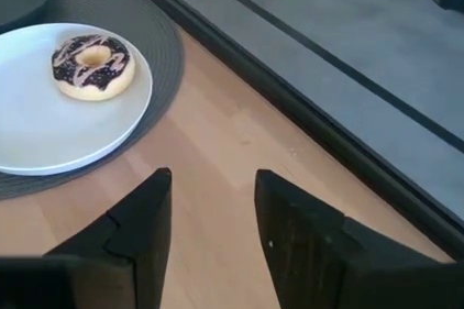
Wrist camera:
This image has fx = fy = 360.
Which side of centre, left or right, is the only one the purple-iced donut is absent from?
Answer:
Right.
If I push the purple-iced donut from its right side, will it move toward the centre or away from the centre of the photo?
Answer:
Away from the centre.
